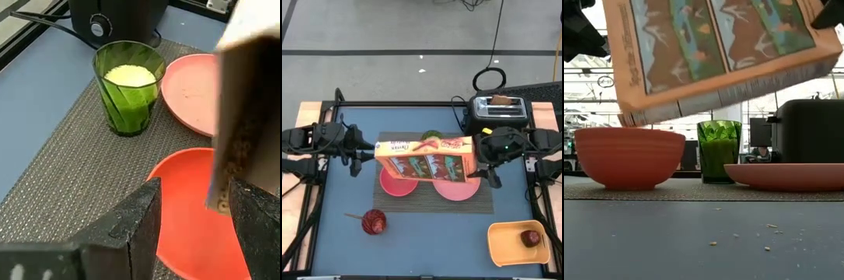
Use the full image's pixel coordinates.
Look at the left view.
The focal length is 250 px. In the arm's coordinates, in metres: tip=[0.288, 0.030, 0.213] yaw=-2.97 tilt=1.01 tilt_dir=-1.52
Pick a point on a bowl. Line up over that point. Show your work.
Bowl: at (191, 202)
Spot straight below the gripper: (151, 276)
Error right in the image ~ 0.044 m
Error up in the image ~ 0.083 m
Image right, in the arm's axes = (cos(yaw), sin(yaw)) = (cos(-2.97), sin(-2.97)) = (-0.985, -0.171)
Image up, in the arm's axes = (-sin(yaw), cos(yaw)) = (0.171, -0.985)
Move = error right * image right + error up * image up = 0.044 * (-0.985, -0.171) + 0.083 * (0.171, -0.985) = (-0.029, -0.089) m
New position = tip + move = (0.288, 0.030) + (-0.029, -0.089) = (0.259, -0.059) m
Length of the move = sqrt((-0.029)**2 + (-0.089)**2) = 0.094 m
Lined up before the move (within 0.02 m)? 0.094 >= 0.02, so no
